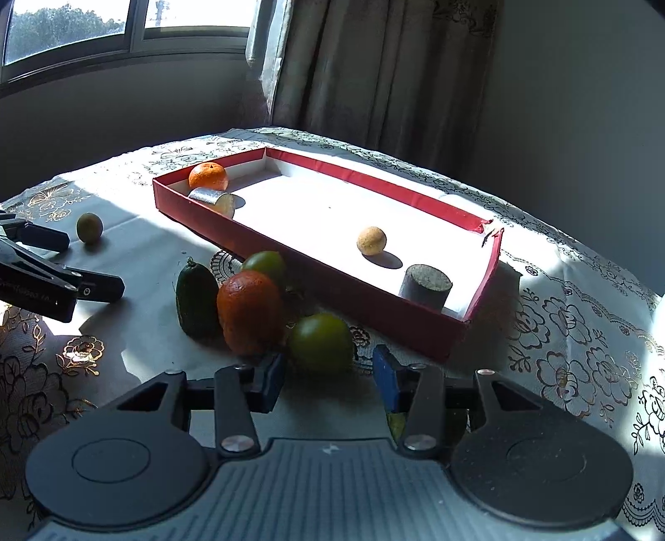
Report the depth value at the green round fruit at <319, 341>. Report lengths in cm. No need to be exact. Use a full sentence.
The camera sees the green round fruit at <319, 341> at a depth of 15 cm.
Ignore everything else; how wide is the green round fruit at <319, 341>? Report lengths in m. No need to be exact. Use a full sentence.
The physical width of the green round fruit at <319, 341> comes out to 0.03 m.
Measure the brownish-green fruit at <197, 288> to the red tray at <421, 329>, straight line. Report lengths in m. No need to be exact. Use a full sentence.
The real-world distance between the brownish-green fruit at <197, 288> and the red tray at <421, 329> is approximately 0.13 m.
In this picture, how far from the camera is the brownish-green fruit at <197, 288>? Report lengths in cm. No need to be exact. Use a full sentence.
From the lens, the brownish-green fruit at <197, 288> is about 17 cm away.
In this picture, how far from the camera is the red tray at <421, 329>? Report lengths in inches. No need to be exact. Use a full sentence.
The red tray at <421, 329> is at a depth of 7 in.
